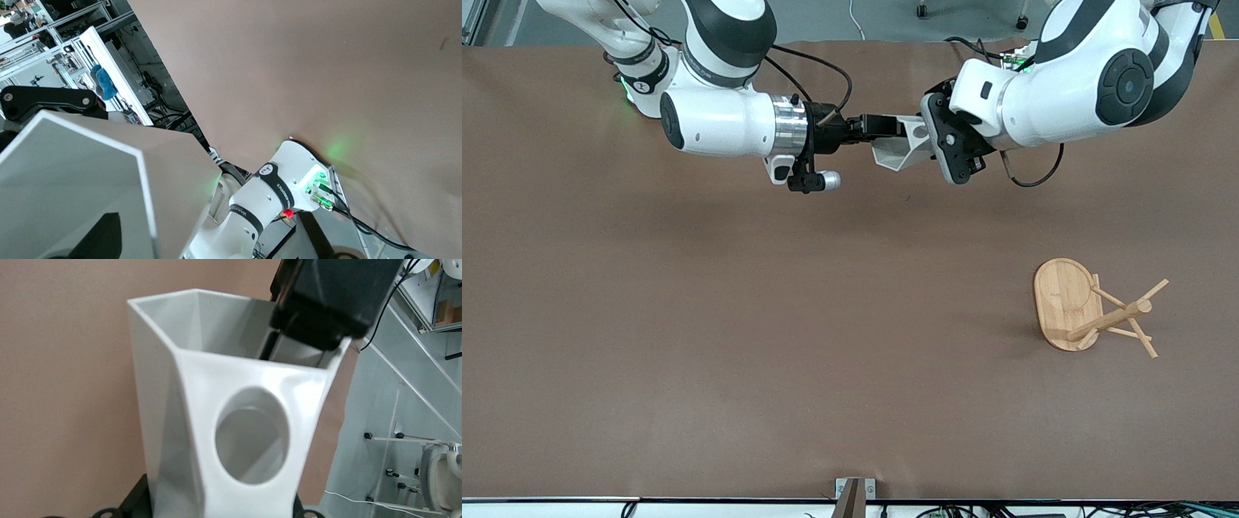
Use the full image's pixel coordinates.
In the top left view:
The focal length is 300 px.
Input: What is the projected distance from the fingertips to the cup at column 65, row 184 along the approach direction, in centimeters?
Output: 1.8
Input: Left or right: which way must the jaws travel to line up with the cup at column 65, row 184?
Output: left
